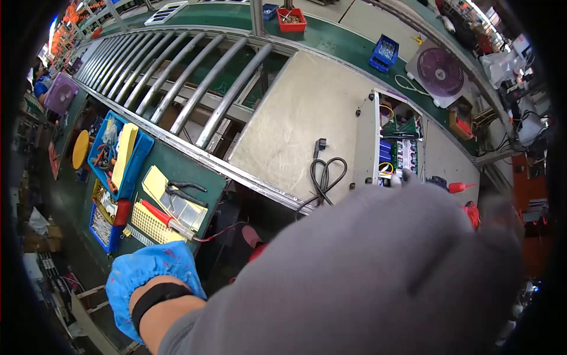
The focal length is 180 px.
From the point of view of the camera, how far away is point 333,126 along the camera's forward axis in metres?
0.630

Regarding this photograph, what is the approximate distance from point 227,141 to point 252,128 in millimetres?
325

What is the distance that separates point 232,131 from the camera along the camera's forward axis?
907mm

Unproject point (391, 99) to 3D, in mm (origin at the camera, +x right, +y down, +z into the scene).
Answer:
(386, -270, 540)

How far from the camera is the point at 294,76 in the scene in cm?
64.7

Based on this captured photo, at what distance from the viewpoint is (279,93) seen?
2.084 feet

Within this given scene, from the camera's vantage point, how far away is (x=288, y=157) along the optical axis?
0.603m

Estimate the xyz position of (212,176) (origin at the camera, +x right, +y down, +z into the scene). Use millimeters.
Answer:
(-236, 9, 560)

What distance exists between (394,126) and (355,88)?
0.899 feet

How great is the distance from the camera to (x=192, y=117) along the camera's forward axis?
1230 millimetres

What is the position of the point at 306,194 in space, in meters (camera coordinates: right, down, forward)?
(0.068, 0.066, 0.579)

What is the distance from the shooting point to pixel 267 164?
0.596 m

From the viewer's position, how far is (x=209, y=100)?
0.900 meters

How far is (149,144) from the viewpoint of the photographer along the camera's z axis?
0.552m
